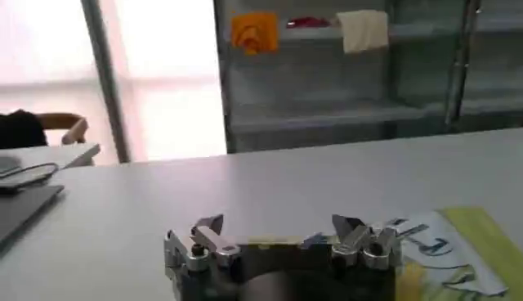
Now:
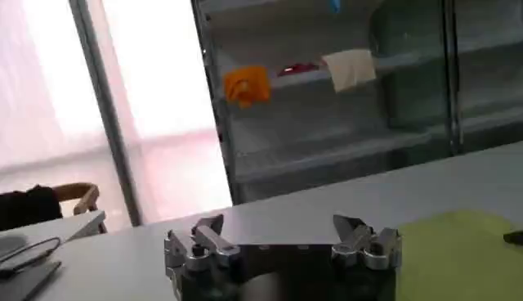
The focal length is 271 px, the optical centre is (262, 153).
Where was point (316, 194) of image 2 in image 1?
[317, 152]
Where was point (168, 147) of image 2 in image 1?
[162, 88]
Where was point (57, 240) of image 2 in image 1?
[54, 166]
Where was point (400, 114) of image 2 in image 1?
[402, 86]
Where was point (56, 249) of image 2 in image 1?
[55, 174]
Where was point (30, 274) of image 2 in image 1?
[31, 195]
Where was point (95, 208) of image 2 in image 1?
[83, 141]
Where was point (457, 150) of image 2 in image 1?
[449, 129]
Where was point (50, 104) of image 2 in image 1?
[33, 21]
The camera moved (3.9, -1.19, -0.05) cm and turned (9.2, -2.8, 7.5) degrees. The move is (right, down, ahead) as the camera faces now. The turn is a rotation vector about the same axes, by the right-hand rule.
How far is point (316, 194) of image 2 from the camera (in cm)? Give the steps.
Match in image 1: (317, 152)
Lens distortion: small
Without the rotation = (317, 152) rotated by (-9.2, 2.8, -7.5) degrees = (334, 188)
Parallax in x = 334 - 316 = 18 px
Pixels from centre = 334 - 262 = 72 px
Depth = (focal length * move right - pixels from centre * move ahead) / parallax = (271 * 3.9 - 72 * (-0.05)) / 18 = (1056.9 - (-3.6)) / 18 = 1060.5 / 18 = 58.9 cm
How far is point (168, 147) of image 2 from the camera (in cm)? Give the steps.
Match in image 1: (162, 88)
Lens distortion: small
Without the rotation = (162, 88) rotated by (-9.2, 2.8, -7.5) degrees = (174, 145)
Parallax in x = 174 - 168 = 6 px, too small to triangulate
Estimated depth ≈ 170.5 cm
